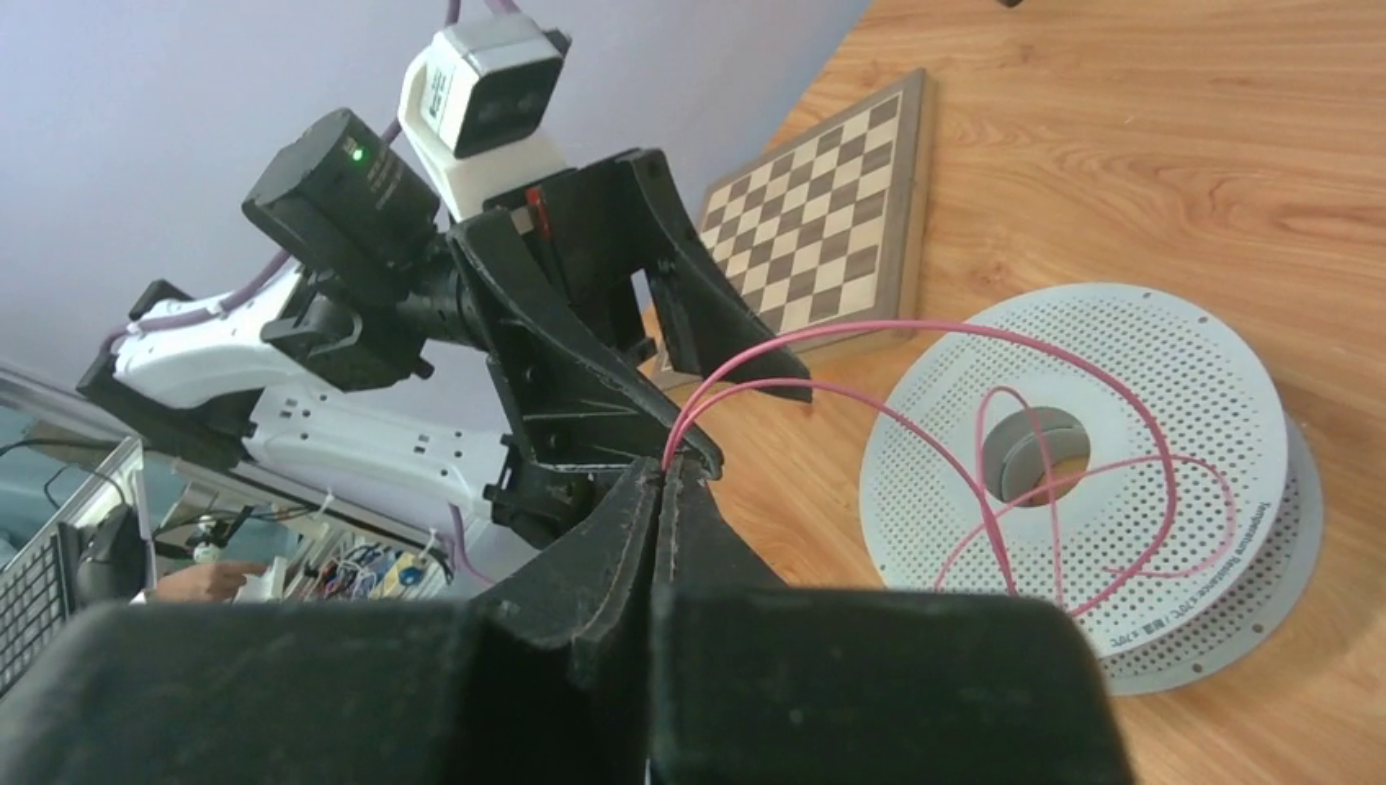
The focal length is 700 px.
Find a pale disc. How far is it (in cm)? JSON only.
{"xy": [1175, 661], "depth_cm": 31.7}
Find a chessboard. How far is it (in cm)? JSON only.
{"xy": [811, 228], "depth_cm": 64.5}
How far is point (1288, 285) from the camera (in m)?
0.36
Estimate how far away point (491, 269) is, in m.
0.24
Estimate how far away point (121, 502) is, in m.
0.69
